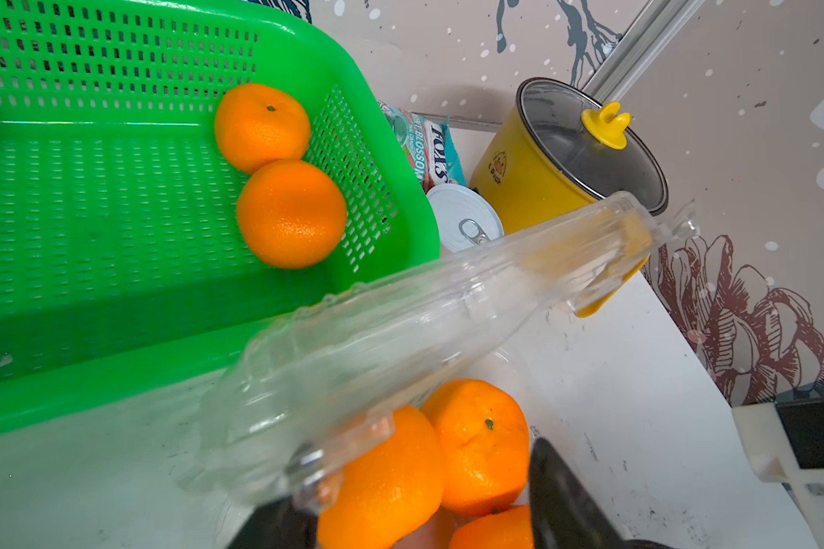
<question>If the camera were level and pointing due south, would the green basket at pixel column 85, row 289 be toward the west or east?</question>
<answer>east</answer>
<question>Moving the lid at pixel column 602, row 169 away from the photo's centre by pushing: which side is the pusher on, right or left?</question>
<answer>left</answer>
<question>If this image were displayed normally, would the lid at pixel column 602, row 169 show up on the right or left half?</question>
<answer>right</answer>
